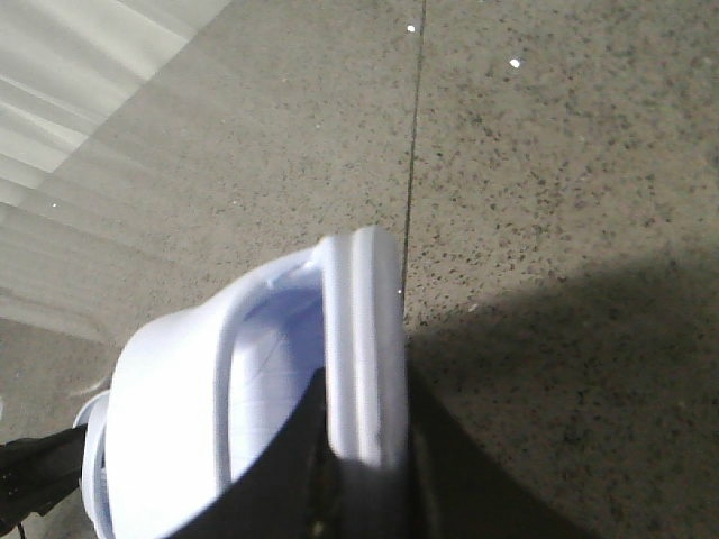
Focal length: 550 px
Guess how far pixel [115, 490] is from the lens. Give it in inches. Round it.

5 inches

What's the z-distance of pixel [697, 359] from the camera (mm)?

179 millimetres

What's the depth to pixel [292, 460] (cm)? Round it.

8 centimetres

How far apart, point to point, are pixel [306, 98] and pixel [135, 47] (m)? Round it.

0.43 metres

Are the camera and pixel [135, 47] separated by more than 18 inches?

yes

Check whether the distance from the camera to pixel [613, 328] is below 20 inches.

yes

